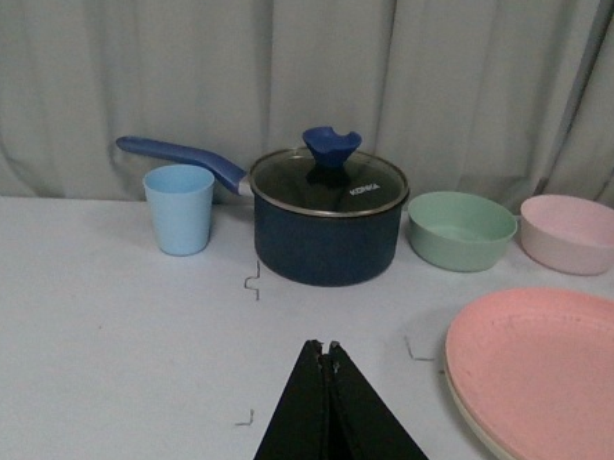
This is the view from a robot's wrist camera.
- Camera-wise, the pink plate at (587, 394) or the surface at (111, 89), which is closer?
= pink plate at (587, 394)
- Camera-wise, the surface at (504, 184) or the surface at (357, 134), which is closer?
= surface at (357, 134)
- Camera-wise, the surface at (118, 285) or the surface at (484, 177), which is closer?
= surface at (118, 285)
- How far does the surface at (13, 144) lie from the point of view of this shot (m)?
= 0.655
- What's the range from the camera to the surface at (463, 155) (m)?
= 0.670
